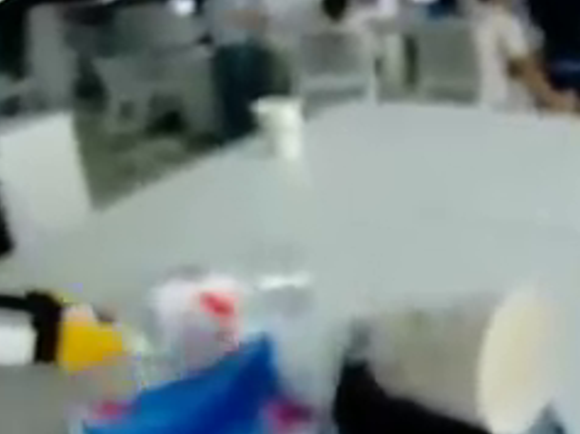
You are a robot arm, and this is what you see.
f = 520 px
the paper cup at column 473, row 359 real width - 5.6 centimeters
